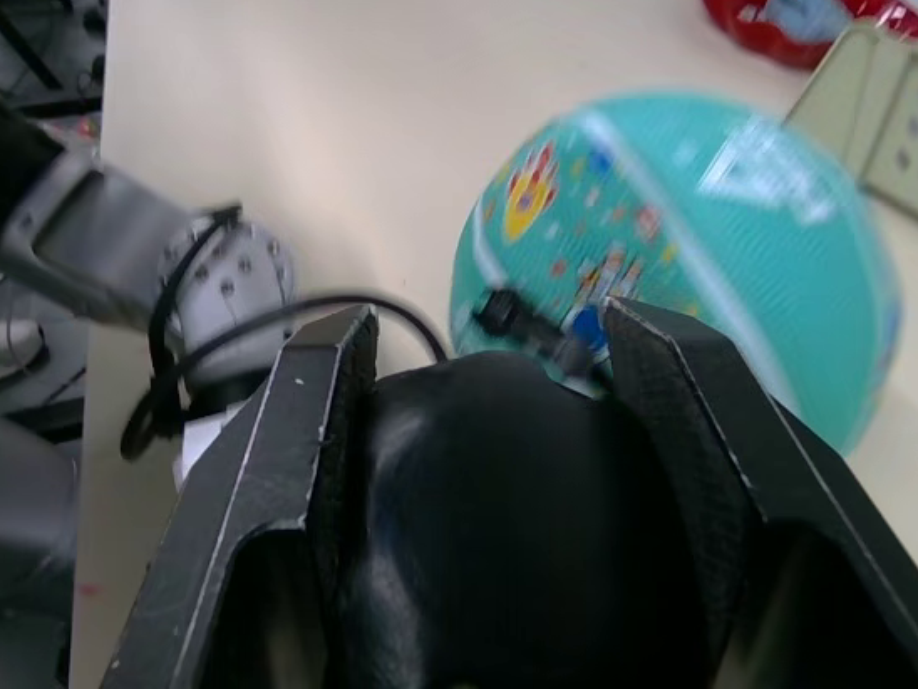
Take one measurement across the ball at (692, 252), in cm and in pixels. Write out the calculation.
Actual size ≈ 15.2 cm
Endpoints: (479, 197), (899, 306)
Size in pixels = √((899 − 479)² + (306 − 197)²) = 434 px
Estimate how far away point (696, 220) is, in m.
0.196
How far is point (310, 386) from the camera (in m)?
0.074
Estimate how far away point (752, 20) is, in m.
0.620
